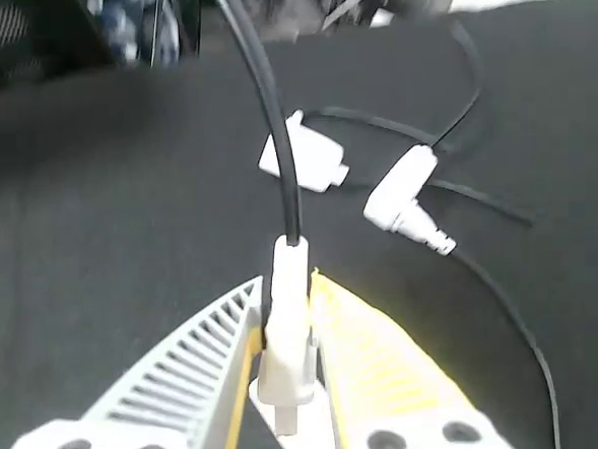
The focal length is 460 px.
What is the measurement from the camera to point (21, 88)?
35.5 cm

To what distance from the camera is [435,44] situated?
0.389 meters

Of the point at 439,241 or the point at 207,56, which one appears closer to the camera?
the point at 439,241

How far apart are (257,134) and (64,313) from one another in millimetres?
170

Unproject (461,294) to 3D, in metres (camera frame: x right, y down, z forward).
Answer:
(0.096, 0.041, 0.276)

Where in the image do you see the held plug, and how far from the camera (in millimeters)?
[286, 350], 123 millimeters

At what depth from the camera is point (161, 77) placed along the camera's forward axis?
363 mm

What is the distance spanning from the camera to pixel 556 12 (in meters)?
0.413

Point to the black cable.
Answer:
[269,107]

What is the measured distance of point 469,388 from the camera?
0.249 meters

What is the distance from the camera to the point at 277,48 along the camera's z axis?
1.257 feet

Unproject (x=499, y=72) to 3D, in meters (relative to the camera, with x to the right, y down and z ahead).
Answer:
(0.162, -0.123, 0.373)

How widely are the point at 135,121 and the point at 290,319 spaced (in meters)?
0.269

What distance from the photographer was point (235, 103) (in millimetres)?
351

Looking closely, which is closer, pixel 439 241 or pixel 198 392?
pixel 198 392

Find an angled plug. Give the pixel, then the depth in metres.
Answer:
(405, 198), 0.278 metres

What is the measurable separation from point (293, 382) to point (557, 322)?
208mm

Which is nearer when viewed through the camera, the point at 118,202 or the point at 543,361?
the point at 543,361

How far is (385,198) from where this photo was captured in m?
0.281

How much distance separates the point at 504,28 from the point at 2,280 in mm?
427

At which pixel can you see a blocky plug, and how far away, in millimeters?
(304, 161), 298 millimeters
